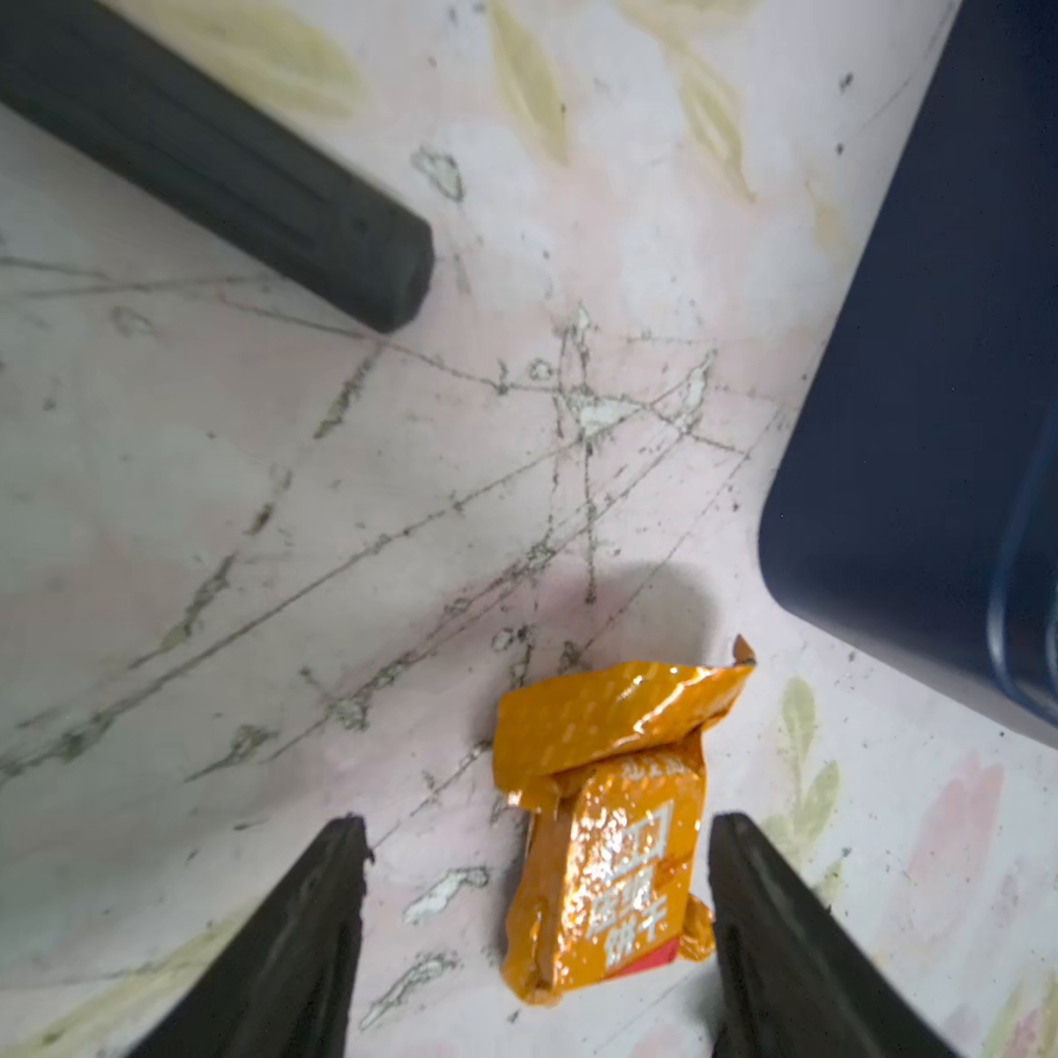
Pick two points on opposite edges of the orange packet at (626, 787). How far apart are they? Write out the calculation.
True span ≈ 6.0 cm
Edges: (622, 666), (634, 972)
Span in the image = √((634 − 622)² + (972 − 666)²) = 306 px
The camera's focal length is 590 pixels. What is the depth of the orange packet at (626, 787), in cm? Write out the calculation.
Distance = focal length × true span ÷ span in the image = 590 × 6.0 ÷ 306 = 11.6 cm
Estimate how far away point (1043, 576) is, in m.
0.10
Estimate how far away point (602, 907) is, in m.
0.12
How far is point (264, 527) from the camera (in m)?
0.10
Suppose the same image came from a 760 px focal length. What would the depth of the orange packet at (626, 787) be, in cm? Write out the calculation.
Distance = focal length × true span ÷ span in the image = 760 × 6.0 ÷ 306 = 14.9 cm
